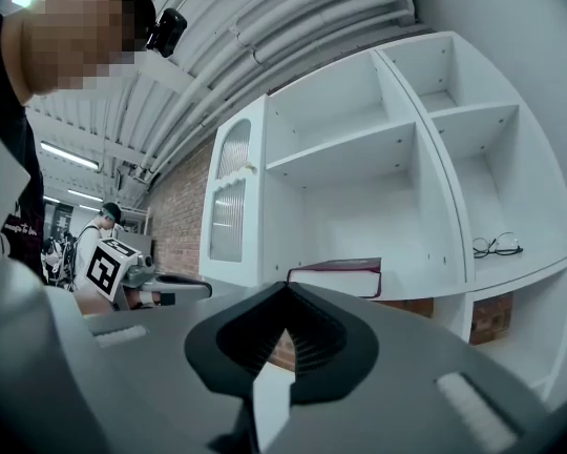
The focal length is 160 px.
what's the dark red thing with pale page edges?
it's a thick hardcover book lying flat.
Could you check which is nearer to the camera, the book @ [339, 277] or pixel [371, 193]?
The book @ [339, 277].
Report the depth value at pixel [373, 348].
Roughly 45 mm.
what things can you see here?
a white cabinet, a book, glasses, two people, a brick wall, ceiling pipes, lights and a gripper
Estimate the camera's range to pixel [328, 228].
Roughly 545 mm.
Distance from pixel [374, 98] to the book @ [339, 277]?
Roughly 637 mm.
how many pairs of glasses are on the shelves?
just one pair
